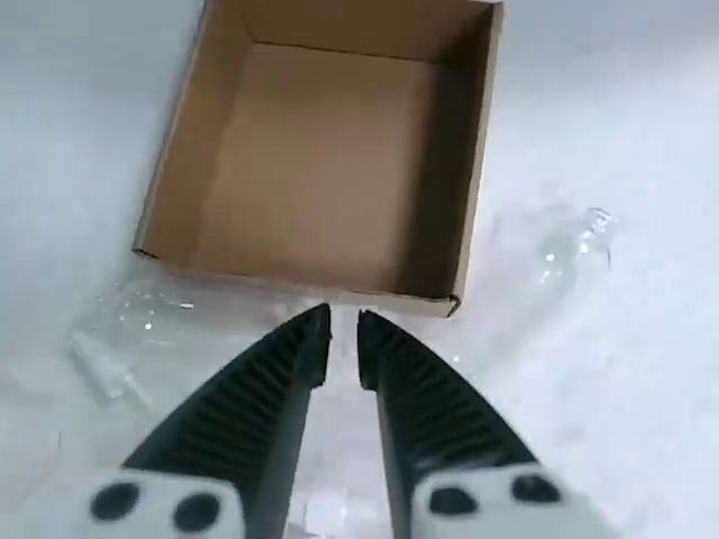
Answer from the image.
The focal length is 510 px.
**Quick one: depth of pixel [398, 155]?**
Around 298 mm.

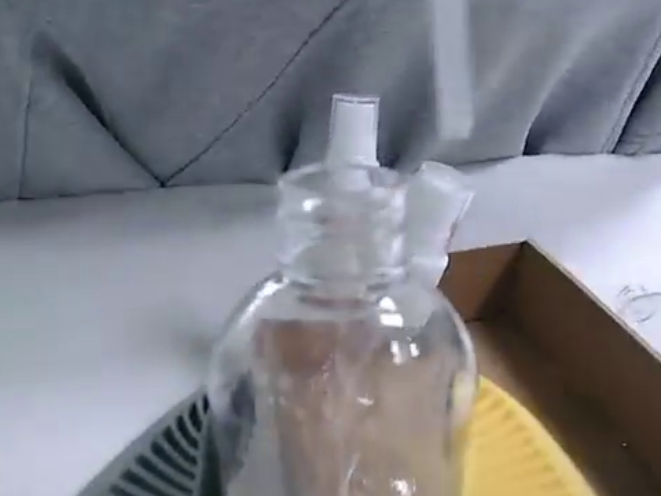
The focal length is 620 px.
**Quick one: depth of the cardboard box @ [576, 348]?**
Around 311 mm.

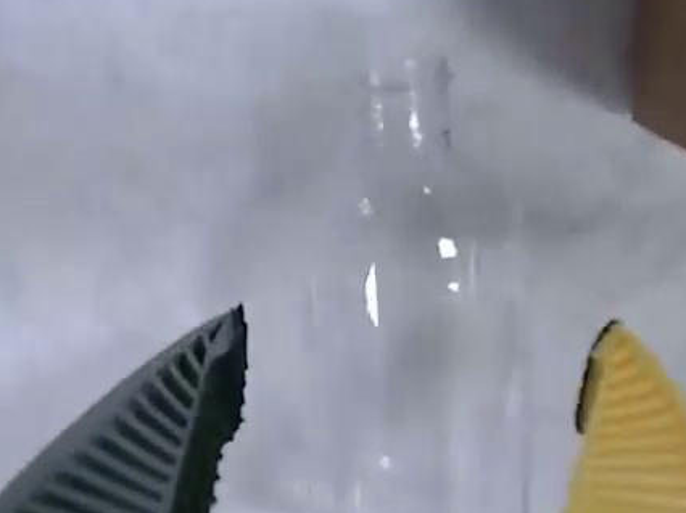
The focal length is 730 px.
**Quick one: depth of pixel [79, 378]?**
Around 158 mm.

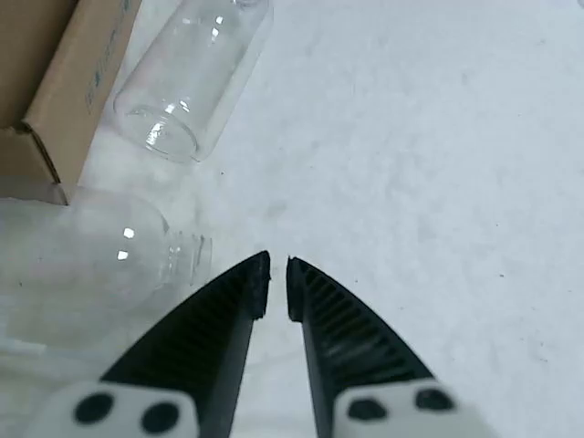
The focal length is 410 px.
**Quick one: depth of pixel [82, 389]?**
Around 77 mm.

